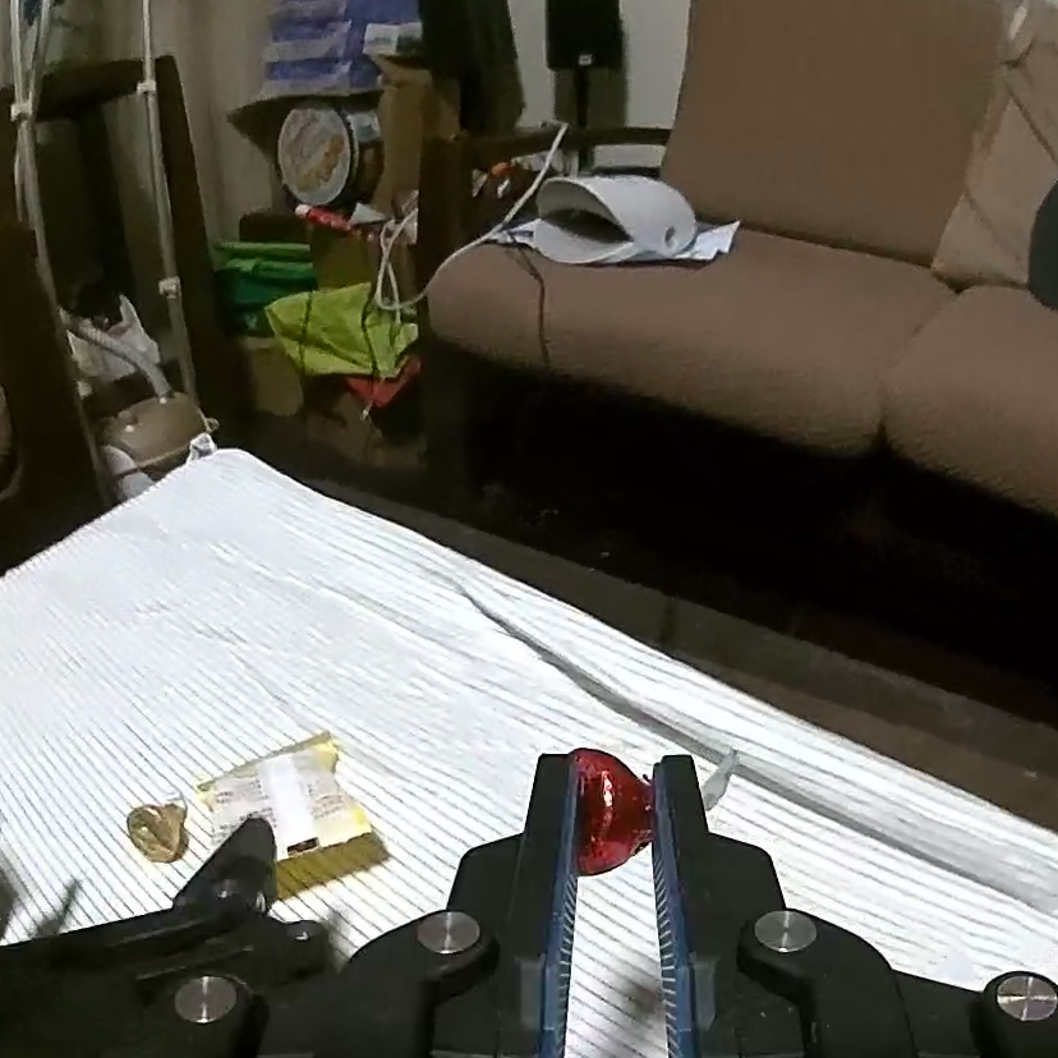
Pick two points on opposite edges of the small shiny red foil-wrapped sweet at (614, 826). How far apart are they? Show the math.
Physical size: about 1.8 cm
Edge pixels: (611, 755), (616, 868)
Apparent size = sqrt((616 - 611)^2 + (868 - 755)^2) = 113 px
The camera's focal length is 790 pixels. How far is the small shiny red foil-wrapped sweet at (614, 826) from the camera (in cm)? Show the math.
Distance = focal length * physical size / apparent size = 790 * 1.8 / 113 = 12.6 cm
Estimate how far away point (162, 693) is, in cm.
31.3
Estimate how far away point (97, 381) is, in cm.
102.9
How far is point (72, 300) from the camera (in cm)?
112.9
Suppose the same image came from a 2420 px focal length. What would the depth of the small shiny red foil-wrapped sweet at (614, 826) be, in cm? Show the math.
Distance = focal length * physical size / apparent size = 2420 * 1.8 / 113 = 38.5 cm
